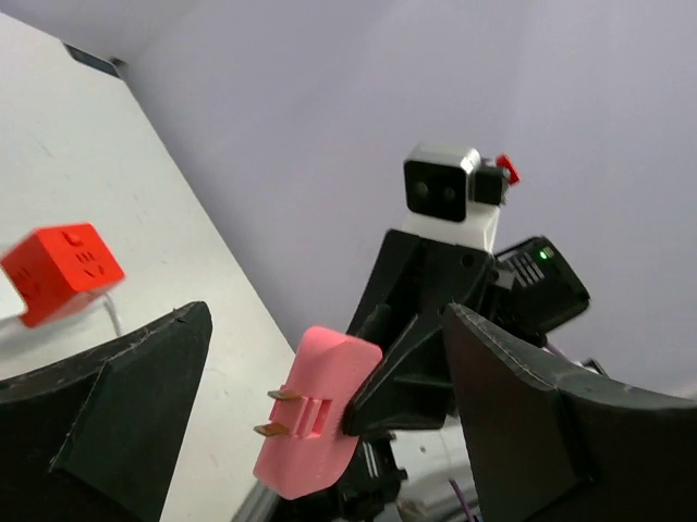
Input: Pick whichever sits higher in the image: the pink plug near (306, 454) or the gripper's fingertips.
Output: the gripper's fingertips
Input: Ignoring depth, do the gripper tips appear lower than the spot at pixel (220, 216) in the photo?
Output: yes
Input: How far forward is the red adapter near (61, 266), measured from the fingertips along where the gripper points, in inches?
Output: 4.7 in
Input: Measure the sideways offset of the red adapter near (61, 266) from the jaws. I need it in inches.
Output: 8.2 in left
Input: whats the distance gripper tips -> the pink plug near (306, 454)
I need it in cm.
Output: 5.8 cm
